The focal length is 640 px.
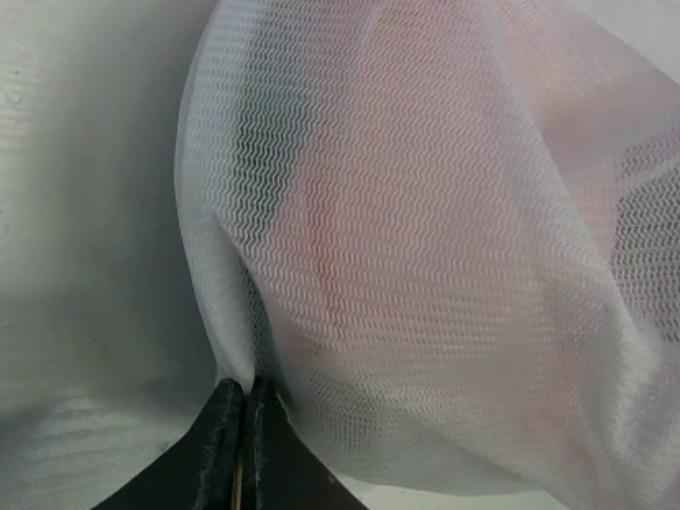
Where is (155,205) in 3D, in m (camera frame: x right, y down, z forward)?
(-0.049, -0.013, 0.167)

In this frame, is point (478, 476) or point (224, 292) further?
point (478, 476)

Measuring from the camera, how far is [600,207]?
147mm

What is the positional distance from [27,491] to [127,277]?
0.186ft

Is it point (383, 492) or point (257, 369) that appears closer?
point (257, 369)

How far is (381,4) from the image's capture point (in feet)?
0.470

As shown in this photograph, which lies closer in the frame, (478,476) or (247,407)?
(247,407)

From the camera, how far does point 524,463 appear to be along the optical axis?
0.475 ft

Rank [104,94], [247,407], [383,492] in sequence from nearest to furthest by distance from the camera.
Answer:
[247,407], [104,94], [383,492]

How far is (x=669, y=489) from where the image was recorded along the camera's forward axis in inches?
5.40

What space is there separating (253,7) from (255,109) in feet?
0.080

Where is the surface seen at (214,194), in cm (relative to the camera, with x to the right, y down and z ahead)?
(-2.7, -1.3, 13.4)

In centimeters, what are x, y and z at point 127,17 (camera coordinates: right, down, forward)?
(-5.4, -6.0, 16.0)

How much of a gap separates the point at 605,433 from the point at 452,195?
5.9 centimetres

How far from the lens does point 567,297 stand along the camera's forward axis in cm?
13.2

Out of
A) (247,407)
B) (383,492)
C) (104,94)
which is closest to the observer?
(247,407)

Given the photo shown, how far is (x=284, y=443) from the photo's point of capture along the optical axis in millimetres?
101

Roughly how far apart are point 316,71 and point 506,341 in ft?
0.229

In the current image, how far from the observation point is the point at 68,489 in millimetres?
151

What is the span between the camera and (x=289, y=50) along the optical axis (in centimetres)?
14.0

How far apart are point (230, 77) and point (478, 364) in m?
0.082

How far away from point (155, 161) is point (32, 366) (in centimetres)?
6.1

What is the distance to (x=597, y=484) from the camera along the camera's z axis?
14.2 centimetres
